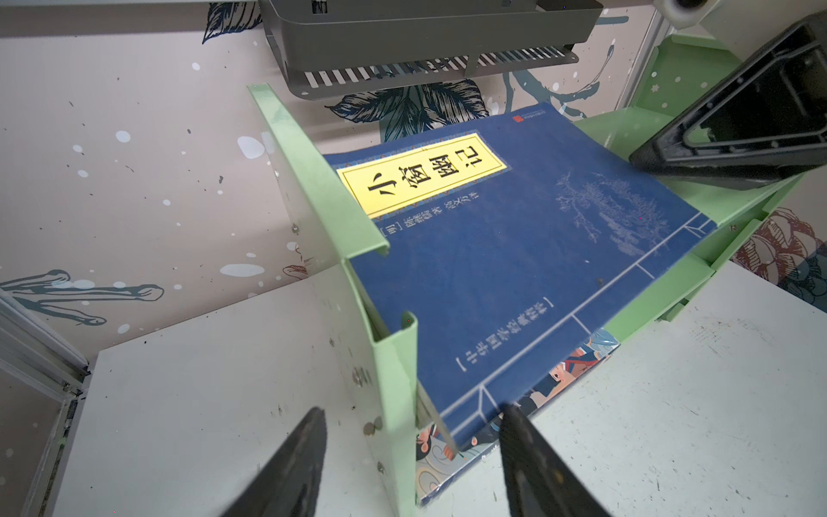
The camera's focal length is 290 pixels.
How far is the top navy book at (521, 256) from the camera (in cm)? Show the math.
True size ≈ 13.2 cm
Edges: (420, 134), (588, 336)
Size in pixels = √((588 − 420)² + (336 − 134)²) = 263 px
Distance from the camera = focal length × true size ÷ size in pixels = 290 × 13.2 ÷ 263 = 14.6 cm
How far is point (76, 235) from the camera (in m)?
0.375
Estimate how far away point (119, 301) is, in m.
0.442
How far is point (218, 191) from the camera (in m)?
0.429
